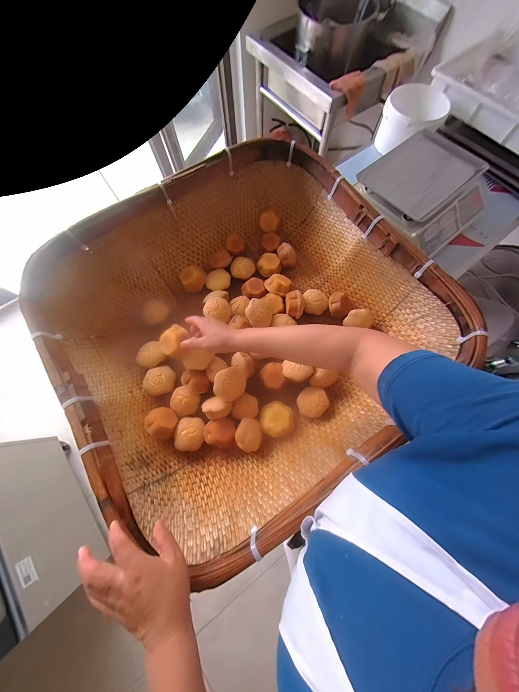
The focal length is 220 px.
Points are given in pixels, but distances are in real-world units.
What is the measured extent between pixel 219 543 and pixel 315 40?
4.649 feet

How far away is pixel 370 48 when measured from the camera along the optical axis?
724mm

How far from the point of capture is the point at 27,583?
2.491 ft

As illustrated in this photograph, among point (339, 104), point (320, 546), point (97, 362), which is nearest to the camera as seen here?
point (320, 546)

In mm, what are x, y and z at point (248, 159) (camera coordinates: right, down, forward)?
(-29, -475, 558)

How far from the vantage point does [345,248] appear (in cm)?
59.2

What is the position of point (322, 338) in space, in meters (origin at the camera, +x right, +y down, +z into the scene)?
(0.095, -0.011, 0.329)

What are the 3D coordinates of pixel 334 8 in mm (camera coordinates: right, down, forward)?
(246, -1101, 715)

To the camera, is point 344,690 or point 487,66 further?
point 487,66

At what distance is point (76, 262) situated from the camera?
0.505 metres

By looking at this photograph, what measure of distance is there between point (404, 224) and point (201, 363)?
0.643 meters

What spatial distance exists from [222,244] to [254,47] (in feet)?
2.577

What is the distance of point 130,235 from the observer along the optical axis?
0.556 meters

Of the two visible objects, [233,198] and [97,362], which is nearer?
[97,362]

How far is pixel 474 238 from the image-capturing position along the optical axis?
0.612 m

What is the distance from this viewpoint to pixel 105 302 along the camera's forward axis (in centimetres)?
56.8

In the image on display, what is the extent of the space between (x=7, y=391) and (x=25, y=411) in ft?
0.773

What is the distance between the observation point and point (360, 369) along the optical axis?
0.304 meters

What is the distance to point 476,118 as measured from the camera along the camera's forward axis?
54.3 centimetres

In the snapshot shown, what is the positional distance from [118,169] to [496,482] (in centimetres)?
178.7

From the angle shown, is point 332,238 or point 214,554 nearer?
point 214,554

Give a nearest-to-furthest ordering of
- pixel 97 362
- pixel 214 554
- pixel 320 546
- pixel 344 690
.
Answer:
1. pixel 344 690
2. pixel 320 546
3. pixel 214 554
4. pixel 97 362

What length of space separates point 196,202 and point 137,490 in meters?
0.674
